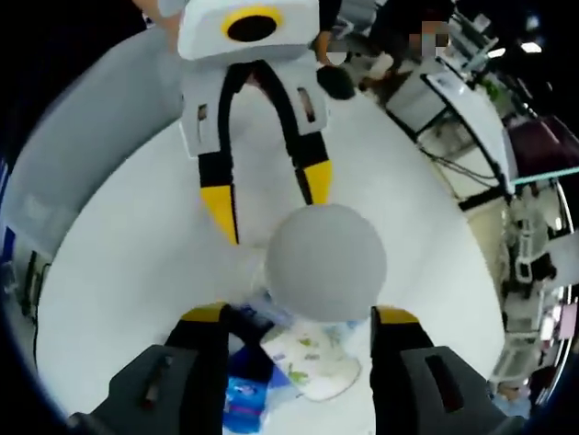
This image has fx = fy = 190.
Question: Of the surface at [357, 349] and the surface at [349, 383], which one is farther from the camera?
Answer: surface at [357, 349]

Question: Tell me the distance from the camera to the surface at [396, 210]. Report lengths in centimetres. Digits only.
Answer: 26.8

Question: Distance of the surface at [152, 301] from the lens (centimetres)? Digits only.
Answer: 17.2

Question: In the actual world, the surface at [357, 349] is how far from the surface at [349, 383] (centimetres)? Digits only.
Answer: 9.4

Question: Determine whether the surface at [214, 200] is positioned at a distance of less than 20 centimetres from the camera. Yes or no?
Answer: Yes.

